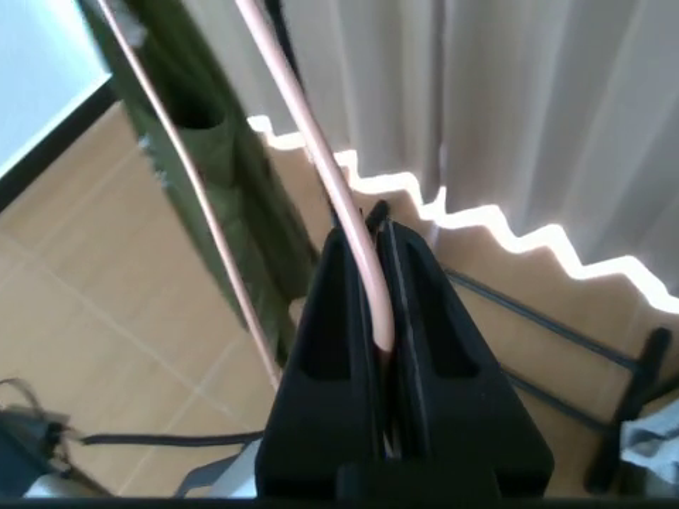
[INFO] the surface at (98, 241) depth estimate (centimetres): 146
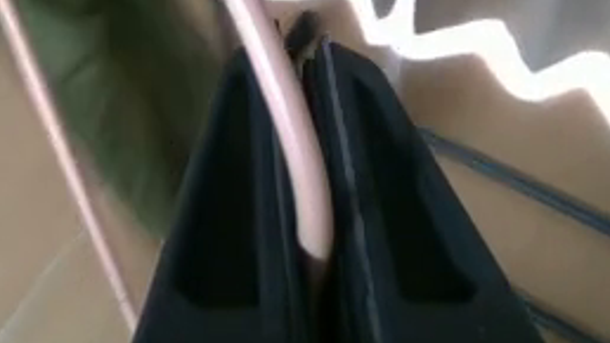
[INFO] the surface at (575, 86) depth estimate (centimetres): 119
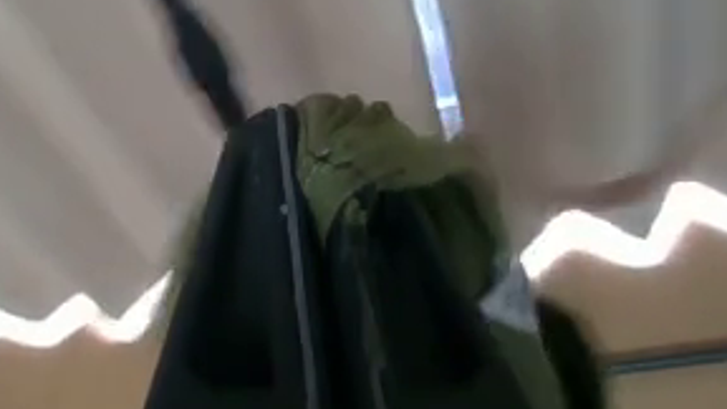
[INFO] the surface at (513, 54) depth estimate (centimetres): 89
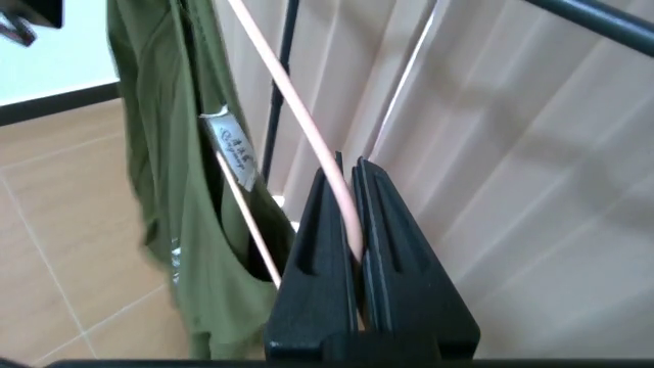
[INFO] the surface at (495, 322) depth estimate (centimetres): 93
